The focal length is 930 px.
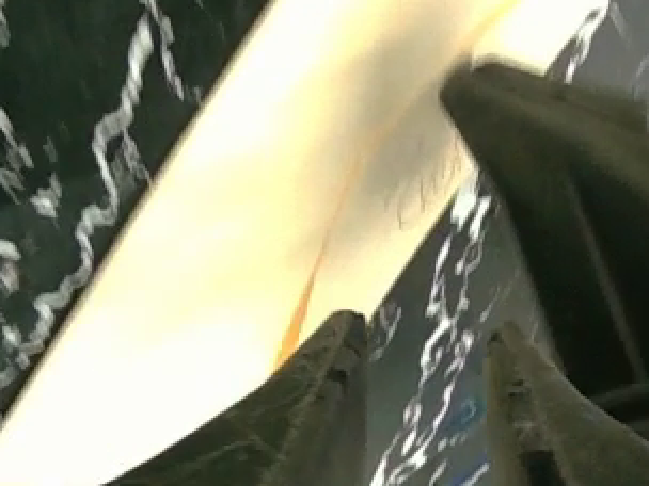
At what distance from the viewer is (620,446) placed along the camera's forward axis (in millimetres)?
86

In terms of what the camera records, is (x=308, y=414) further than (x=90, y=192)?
No

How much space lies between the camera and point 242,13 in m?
0.16

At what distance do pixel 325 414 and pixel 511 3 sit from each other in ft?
0.47

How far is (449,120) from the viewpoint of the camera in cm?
23.0

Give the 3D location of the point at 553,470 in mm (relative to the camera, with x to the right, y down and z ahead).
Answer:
(20, 20, 80)

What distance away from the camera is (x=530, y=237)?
0.674 feet

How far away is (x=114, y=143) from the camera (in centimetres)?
15.6

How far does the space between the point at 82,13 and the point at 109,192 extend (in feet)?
0.12

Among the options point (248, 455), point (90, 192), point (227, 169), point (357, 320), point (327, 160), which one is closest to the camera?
point (248, 455)

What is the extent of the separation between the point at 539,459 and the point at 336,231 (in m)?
0.14

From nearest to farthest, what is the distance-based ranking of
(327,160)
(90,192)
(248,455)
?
(248,455) < (90,192) < (327,160)

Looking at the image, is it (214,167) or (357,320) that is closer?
(357,320)

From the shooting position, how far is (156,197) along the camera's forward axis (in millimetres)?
172

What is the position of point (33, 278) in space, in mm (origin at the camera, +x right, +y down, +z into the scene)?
(-48, 6, 163)

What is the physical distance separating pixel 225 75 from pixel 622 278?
0.291ft

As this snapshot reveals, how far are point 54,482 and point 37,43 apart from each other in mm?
110

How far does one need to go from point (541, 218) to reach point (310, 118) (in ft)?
0.18

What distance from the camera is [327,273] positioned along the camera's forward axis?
0.23 metres

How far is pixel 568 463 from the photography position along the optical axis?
0.08 meters

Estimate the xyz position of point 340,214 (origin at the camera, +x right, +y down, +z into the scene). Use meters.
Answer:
(0.005, -0.007, 0.221)

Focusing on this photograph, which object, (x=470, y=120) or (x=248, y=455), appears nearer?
(x=248, y=455)

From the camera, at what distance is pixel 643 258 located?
0.18 meters
